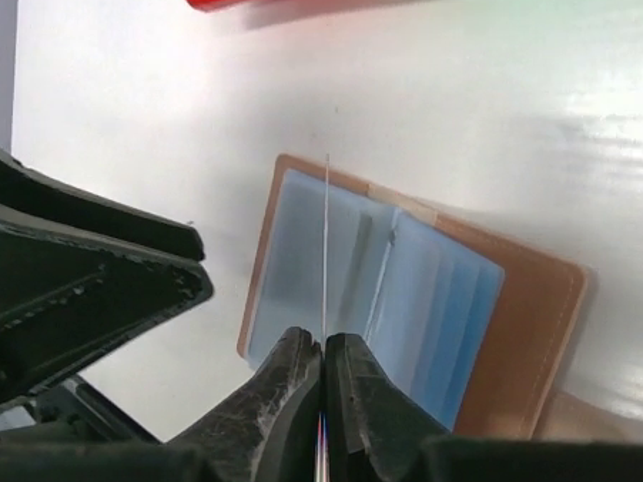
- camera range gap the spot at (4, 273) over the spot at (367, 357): 7cm
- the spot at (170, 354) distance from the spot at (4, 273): 20cm
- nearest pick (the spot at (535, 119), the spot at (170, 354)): the spot at (535, 119)
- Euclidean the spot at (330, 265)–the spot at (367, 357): 15cm
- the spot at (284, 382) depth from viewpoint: 10cm
